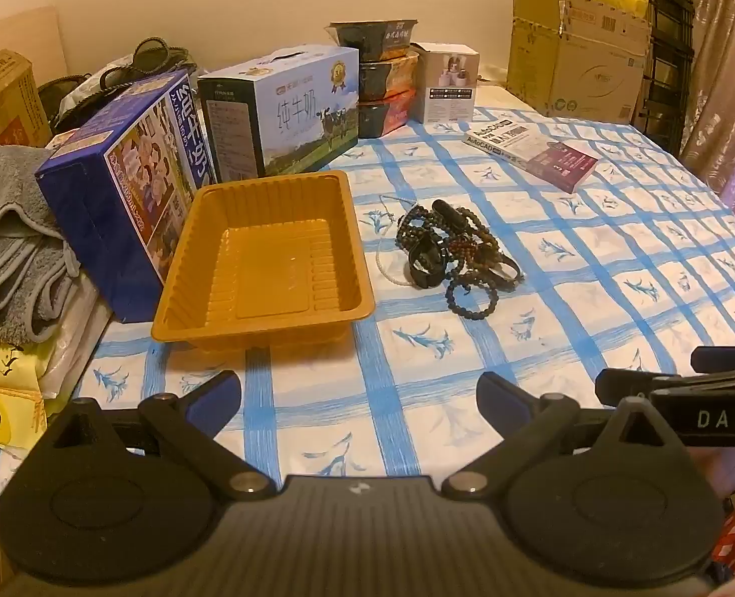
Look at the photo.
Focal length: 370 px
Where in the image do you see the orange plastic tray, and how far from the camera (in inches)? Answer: (268,257), 18 in
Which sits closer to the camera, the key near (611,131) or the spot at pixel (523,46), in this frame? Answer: can't see any key
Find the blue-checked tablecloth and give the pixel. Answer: (593,287)
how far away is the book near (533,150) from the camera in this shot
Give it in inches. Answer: 26
